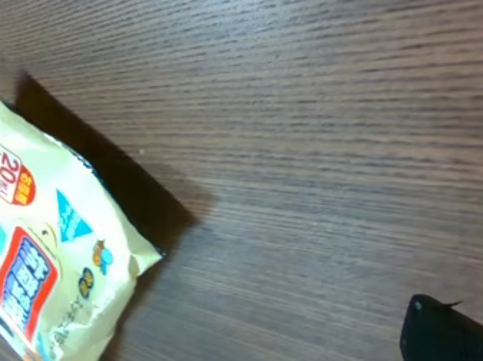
how far left or right do the fingers have to go to be in line with the packet
a. right by 6.2 cm
b. left by 6.2 cm
b.
Given the gripper's current pointing direction, how far ahead of the fingertips is the packet?
a. 2.8 cm
b. 13.3 cm
c. 1.3 cm
d. 6.1 cm
b.
